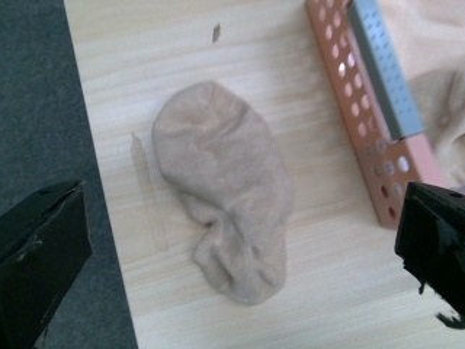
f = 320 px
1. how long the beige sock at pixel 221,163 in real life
approx. 162 mm
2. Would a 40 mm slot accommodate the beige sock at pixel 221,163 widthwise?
no
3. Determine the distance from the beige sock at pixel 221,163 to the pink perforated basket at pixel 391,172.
approx. 111 mm
